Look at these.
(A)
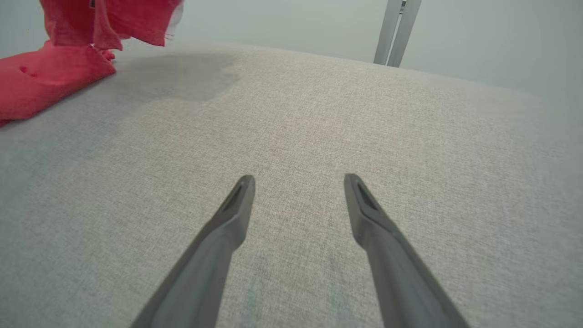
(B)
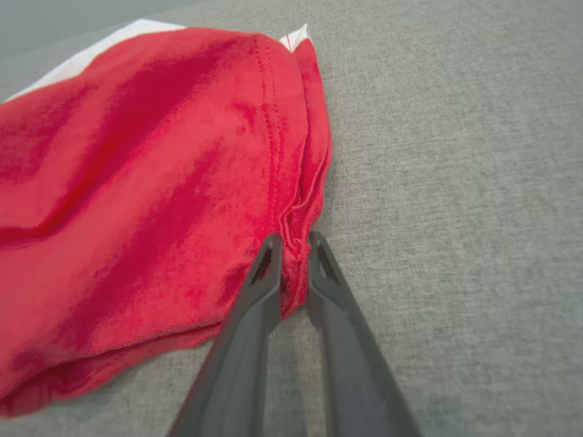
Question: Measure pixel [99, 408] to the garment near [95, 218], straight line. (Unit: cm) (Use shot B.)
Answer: 7 centimetres

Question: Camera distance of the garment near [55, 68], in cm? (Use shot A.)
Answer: 28 centimetres

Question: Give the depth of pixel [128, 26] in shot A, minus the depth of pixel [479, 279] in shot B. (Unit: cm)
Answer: 17 centimetres

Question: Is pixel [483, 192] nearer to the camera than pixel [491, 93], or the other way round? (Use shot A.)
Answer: pixel [483, 192]

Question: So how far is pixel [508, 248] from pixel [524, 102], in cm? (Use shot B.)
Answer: 7 centimetres

